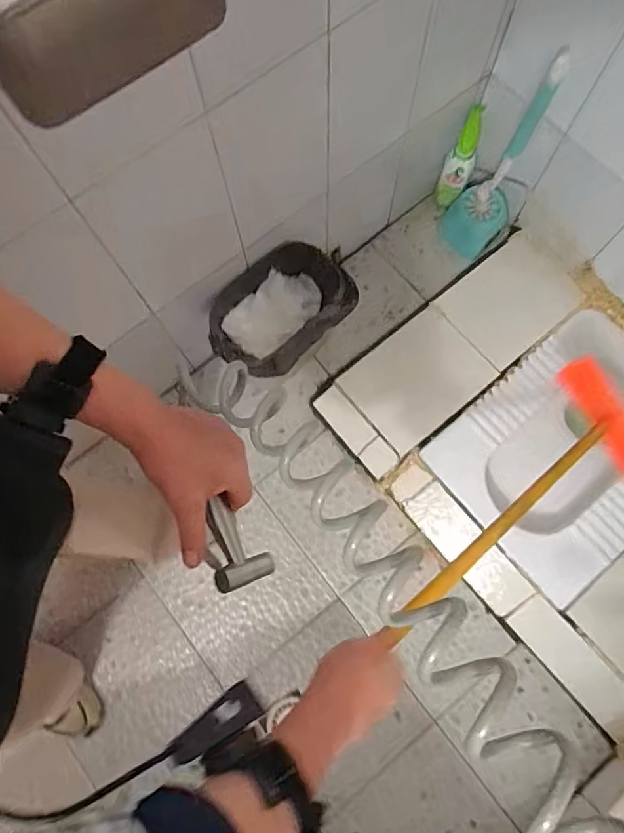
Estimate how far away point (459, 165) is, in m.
1.111
